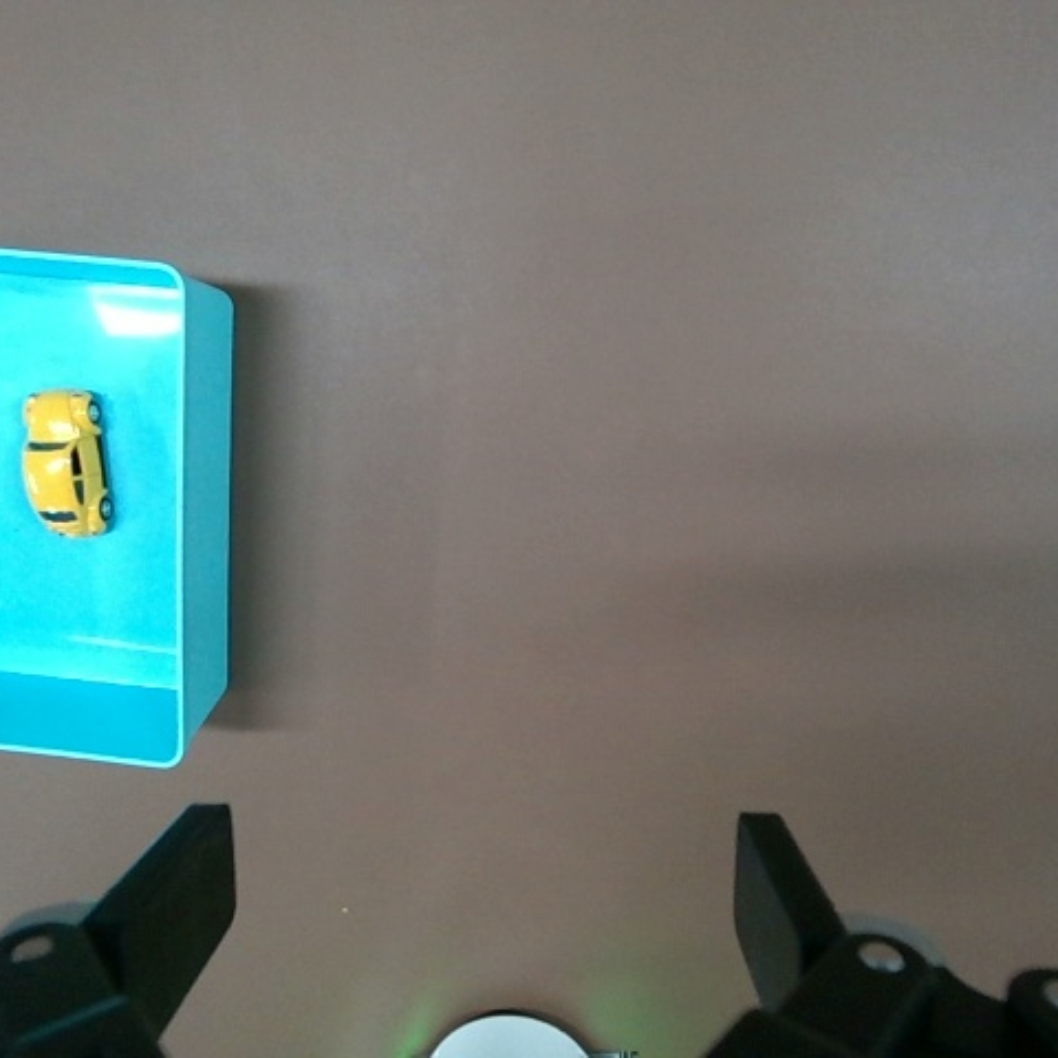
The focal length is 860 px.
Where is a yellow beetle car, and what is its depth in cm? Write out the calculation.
Location: (65, 474)
Edges: (55, 390), (73, 536)
Size in pixels = sqrt((73 - 55)**2 + (536 - 390)**2) = 147 px
True size ~ 10.3 cm
Depth = focal length * true size / size in pixels = 860 * 10.3 / 147 = 60.3 cm
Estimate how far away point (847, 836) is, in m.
0.664
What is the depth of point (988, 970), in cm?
68.6
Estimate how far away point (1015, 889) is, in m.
0.670
